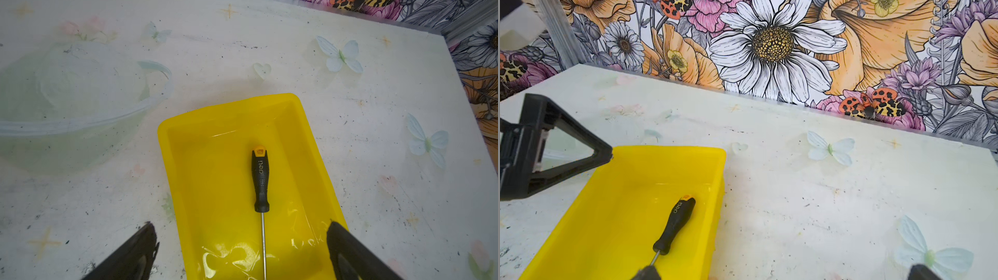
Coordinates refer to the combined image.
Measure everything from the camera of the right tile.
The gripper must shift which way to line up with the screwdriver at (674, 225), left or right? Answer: left
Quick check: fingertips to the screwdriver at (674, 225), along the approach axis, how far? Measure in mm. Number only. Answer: 204
